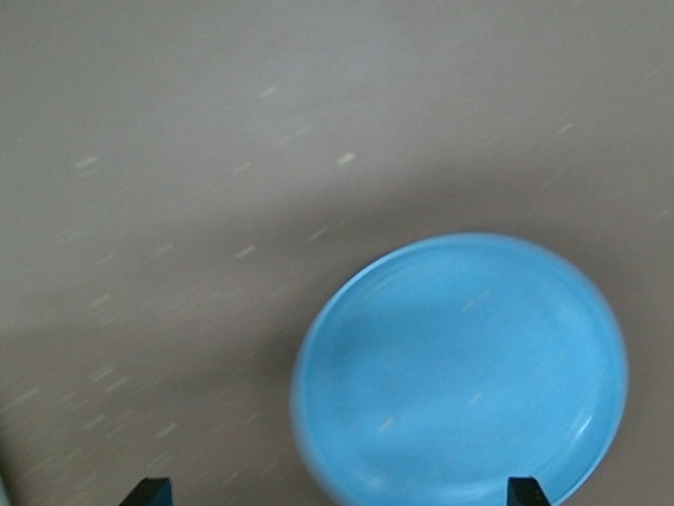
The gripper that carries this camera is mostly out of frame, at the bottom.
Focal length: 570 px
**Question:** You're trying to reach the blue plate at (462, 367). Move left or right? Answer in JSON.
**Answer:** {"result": "right"}

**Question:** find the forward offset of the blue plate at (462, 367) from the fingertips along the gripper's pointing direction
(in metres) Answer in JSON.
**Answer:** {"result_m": 0.193}

